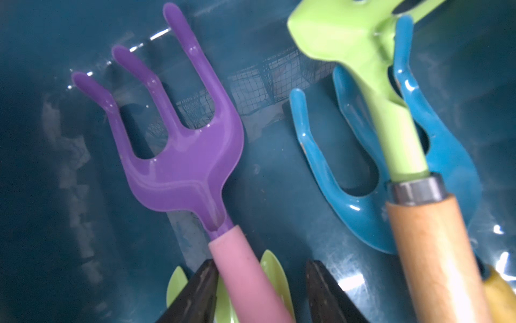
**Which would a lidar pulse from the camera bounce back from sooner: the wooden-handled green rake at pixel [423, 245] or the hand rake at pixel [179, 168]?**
the wooden-handled green rake

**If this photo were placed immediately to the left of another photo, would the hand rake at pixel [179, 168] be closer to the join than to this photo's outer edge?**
no

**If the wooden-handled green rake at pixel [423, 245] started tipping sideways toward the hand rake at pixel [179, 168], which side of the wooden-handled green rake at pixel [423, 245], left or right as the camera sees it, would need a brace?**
left

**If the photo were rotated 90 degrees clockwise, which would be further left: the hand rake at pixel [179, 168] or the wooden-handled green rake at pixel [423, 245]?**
the wooden-handled green rake

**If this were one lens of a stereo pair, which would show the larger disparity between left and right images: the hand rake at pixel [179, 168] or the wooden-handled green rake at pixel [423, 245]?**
the wooden-handled green rake

